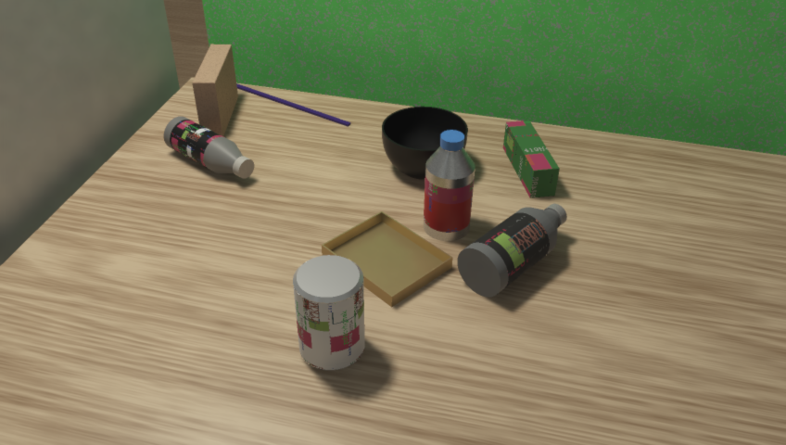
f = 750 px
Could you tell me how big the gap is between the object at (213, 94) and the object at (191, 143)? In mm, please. 12
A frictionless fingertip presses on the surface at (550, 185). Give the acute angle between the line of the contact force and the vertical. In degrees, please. 90
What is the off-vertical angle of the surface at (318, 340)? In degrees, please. 0
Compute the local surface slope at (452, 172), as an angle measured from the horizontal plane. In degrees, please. 56
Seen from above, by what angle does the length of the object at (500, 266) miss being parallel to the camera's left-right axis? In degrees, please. 46
